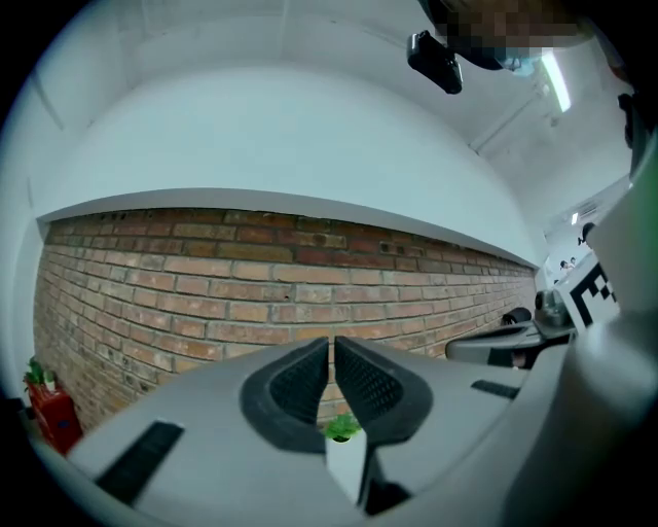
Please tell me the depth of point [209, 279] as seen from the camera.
371 mm
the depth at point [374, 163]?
463 mm
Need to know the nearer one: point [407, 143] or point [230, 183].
Point [230, 183]
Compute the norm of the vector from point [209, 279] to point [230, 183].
264 mm
